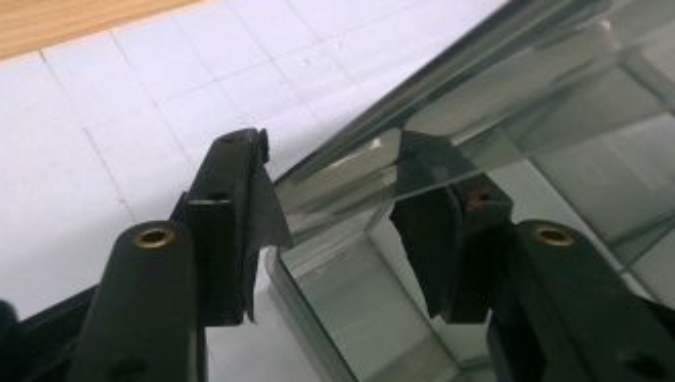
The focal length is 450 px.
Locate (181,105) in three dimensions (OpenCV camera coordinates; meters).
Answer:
(-0.070, -0.038, 0.194)

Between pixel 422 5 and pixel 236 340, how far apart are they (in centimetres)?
21.3

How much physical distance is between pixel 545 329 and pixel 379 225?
0.366 feet

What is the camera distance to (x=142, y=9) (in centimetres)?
24.2

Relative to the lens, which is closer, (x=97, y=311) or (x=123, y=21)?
(x=97, y=311)

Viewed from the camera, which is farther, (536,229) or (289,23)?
(289,23)

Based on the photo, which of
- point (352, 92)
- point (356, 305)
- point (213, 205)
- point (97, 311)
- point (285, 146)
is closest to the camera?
point (97, 311)

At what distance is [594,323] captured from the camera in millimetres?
61

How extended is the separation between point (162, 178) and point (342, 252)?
7.8 centimetres

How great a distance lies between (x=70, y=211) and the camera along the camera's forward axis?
161mm

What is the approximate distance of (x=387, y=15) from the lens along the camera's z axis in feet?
0.830

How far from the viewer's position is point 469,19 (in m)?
0.268

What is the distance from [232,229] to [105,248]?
0.334 ft

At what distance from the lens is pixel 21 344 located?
0.197 feet

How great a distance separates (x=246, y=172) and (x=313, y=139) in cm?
10.8

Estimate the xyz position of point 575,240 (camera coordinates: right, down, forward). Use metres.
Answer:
(0.041, 0.009, 0.080)

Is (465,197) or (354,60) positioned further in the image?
(354,60)

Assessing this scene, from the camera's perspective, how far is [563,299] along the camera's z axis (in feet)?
0.214

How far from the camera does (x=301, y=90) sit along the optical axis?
0.213 meters

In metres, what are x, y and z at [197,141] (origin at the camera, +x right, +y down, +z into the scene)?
(-0.060, -0.021, 0.187)

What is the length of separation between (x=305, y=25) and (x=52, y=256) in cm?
16.3

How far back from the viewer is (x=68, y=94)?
18.3cm

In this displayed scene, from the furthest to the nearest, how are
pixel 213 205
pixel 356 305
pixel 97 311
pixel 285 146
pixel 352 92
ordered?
pixel 352 92 → pixel 285 146 → pixel 356 305 → pixel 213 205 → pixel 97 311
